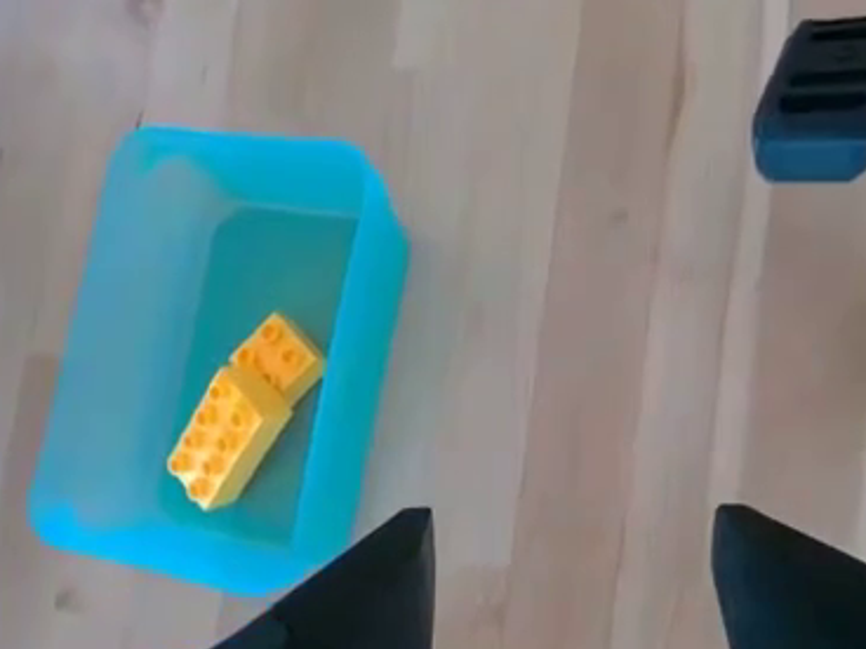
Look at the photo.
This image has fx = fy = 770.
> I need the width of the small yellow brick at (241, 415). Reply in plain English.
1.5 inches, roughly.
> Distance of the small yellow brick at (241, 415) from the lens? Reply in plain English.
Maybe 13.3 inches.
